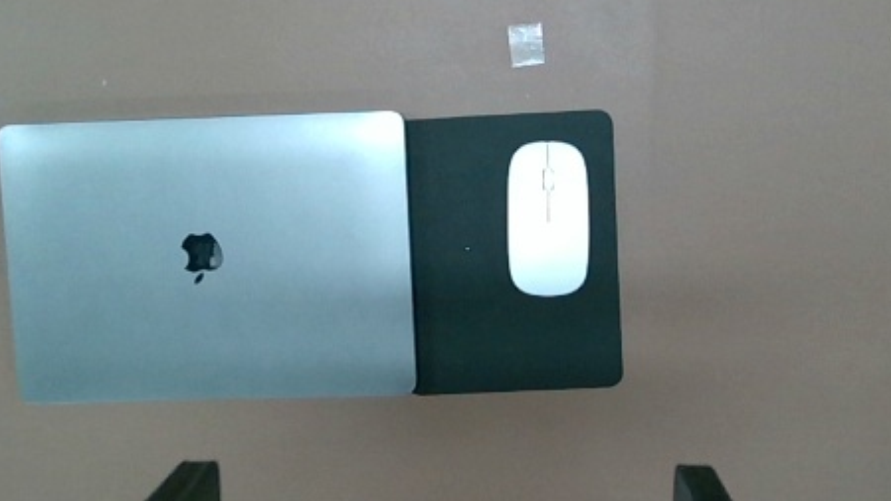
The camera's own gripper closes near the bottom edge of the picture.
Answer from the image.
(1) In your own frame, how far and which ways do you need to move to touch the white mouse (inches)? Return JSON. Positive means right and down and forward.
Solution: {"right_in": 1.8, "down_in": -1.7, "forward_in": 15.8}
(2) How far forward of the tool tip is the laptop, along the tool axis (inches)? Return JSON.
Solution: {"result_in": 15.6}
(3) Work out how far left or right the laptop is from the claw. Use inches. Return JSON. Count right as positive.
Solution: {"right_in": -8.2}
